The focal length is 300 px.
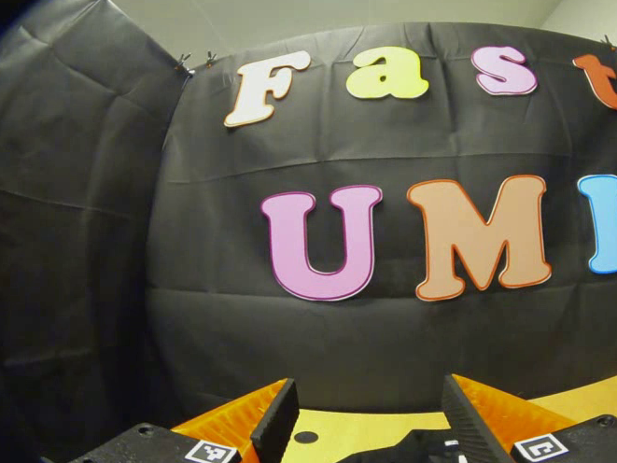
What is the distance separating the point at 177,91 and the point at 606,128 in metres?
1.40

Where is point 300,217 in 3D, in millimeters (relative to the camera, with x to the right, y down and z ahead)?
(-20, -36, 690)

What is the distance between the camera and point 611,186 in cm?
39.6

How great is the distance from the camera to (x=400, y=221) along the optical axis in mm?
601

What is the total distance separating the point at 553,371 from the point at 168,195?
1188 mm

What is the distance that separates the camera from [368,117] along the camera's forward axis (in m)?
0.68

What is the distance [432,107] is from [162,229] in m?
0.85

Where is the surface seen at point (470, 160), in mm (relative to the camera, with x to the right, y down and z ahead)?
(351, -184, 562)

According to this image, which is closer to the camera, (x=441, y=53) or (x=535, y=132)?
(x=535, y=132)

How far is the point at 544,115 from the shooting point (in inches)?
19.63

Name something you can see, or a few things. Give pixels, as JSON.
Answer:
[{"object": "worktop", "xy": [611, 394]}]

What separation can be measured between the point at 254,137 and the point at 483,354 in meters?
0.85

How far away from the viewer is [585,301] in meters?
0.41

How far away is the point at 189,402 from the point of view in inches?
28.04

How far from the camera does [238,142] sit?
2.660 ft

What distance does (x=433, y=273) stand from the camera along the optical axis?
0.56 metres

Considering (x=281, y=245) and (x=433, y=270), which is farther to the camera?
(x=281, y=245)

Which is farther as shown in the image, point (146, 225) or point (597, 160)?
point (146, 225)
